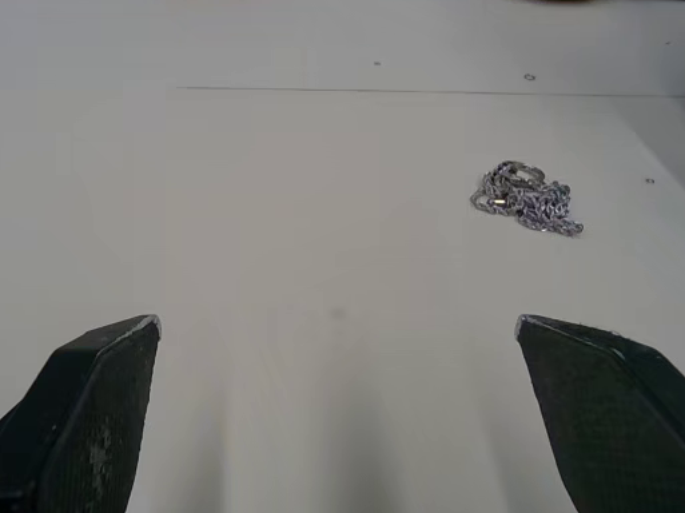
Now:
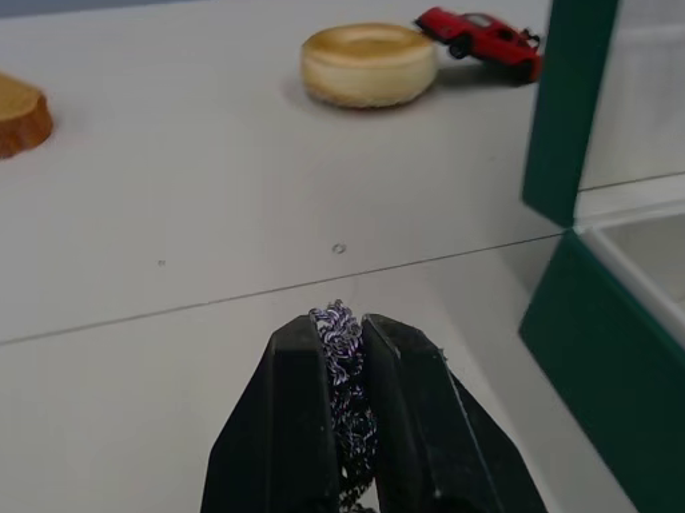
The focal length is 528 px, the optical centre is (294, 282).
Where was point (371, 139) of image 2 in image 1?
[554, 18]
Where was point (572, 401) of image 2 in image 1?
out of view
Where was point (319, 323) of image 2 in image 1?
on the gripper
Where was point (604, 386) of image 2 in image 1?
out of view
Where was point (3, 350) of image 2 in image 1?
[256, 95]
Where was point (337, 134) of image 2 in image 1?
[522, 11]
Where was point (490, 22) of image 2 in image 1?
out of view
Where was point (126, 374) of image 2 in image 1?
[359, 122]
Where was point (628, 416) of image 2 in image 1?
out of view
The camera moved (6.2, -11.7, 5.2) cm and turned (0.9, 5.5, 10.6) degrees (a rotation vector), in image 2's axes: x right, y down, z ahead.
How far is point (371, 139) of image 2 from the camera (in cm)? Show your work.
Match in image 1: (554, 18)
Lens distortion: small
With the camera's turn undone = (554, 18) rotated by (-0.9, -5.5, -10.6) degrees = (443, 1)
Parallax in y = 1 - 139 = -138 px
Pixels from centre = 1 - 282 = -281 px
Depth = (focal length × move down - pixels from centre × move ahead) / parallax = (528 × (-11.7) - (-281) × 5.2) / (-138) = (-6177.6 - (-1461.2)) / (-138) = -4716.4 / (-138) = 34.2 cm
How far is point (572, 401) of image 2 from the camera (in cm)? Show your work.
Match in image 1: out of view, so can't triangulate
Depth ≈ 19.5 cm
